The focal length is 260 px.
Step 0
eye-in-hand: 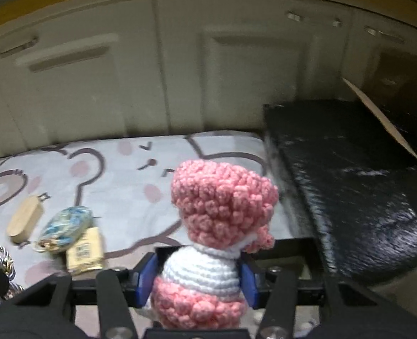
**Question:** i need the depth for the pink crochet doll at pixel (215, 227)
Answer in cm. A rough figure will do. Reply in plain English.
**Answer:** In camera coordinates, the pink crochet doll at pixel (215, 227) has a depth of 12 cm.

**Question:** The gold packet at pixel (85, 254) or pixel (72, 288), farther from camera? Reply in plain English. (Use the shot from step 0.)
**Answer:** Of the pair the gold packet at pixel (85, 254) and pixel (72, 288), the one farther out is the gold packet at pixel (85, 254).

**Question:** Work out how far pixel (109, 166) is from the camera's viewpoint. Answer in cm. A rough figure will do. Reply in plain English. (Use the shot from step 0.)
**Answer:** Measured from the camera, pixel (109, 166) is 48 cm away.

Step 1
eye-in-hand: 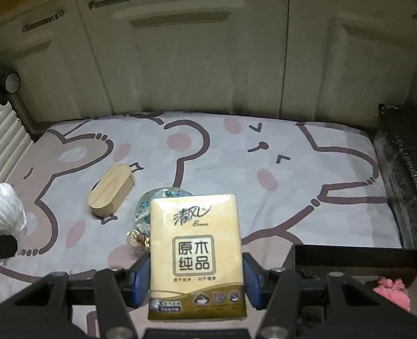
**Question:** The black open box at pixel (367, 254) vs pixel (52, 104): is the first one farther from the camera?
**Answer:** nope

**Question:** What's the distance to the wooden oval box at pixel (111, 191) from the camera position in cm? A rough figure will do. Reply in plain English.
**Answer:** The image puts the wooden oval box at pixel (111, 191) at a depth of 37 cm.

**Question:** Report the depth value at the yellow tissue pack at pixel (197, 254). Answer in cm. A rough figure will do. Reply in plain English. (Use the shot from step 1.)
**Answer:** From the look of it, the yellow tissue pack at pixel (197, 254) is 12 cm from the camera.

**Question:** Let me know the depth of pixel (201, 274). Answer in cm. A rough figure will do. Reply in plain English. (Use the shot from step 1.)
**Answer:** Looking through the camera, pixel (201, 274) is about 12 cm away.

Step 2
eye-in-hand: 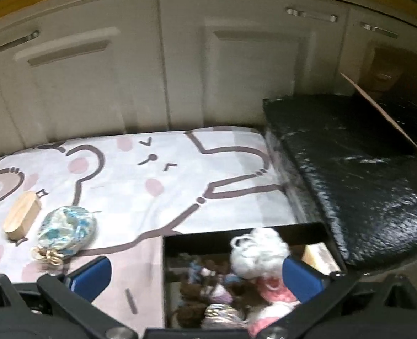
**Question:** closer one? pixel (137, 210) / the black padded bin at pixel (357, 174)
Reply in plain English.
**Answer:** Of pixel (137, 210) and the black padded bin at pixel (357, 174), the camera is closer to the black padded bin at pixel (357, 174).

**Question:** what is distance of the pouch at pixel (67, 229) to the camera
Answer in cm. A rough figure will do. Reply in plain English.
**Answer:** The pouch at pixel (67, 229) appears at a camera distance of 33 cm.

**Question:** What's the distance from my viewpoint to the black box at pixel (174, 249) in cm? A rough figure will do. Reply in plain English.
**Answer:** Looking through the camera, the black box at pixel (174, 249) is about 28 cm away.

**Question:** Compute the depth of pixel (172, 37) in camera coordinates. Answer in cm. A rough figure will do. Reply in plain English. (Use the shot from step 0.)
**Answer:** Pixel (172, 37) has a depth from the camera of 40 cm.

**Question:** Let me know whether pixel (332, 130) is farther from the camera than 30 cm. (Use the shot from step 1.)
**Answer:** yep

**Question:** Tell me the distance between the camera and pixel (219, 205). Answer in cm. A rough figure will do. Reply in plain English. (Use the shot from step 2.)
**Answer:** The range from the camera to pixel (219, 205) is 40 cm.

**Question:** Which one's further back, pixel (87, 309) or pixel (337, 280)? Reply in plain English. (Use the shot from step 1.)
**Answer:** For pixel (87, 309) versus pixel (337, 280), the deeper object is pixel (87, 309).

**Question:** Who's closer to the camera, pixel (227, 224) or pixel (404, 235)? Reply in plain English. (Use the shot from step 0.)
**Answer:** Weighing pixel (227, 224) against pixel (404, 235) for camera distance, the nearer is pixel (227, 224).

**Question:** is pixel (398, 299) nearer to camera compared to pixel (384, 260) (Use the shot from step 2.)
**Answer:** yep

